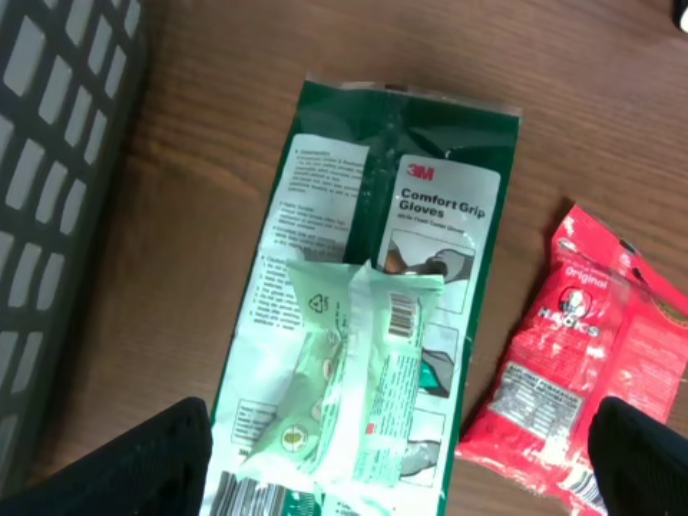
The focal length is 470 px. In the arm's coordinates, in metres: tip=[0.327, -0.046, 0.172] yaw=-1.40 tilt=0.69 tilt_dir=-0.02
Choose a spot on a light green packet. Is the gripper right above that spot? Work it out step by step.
Light green packet: at (330, 446)
Going straight down, the gripper lands at: (350, 389)
Error right in the picture ~ -0.009 m
Error up in the picture ~ -0.026 m
Picture right, in the arm's axes = (cos(yaw), sin(yaw)) = (cos(-1.40), sin(-1.40)) = (0.170, -0.985)
Picture up, in the arm's axes = (-sin(yaw), cos(yaw)) = (0.985, 0.170)
Move = error right * picture right + error up * picture up = -0.009 * (0.170, -0.985) + (-0.026) * (0.985, 0.170) = (-0.027, 0.004) m
New position = tip + move = (0.327, -0.046) + (-0.027, 0.004) = (0.300, -0.042) m
Distance to move = sqrt((-0.027)**2 + 0.004**2) = 0.027 m
Lined up (within 0.02 m)? 0.027 >= 0.02, so no
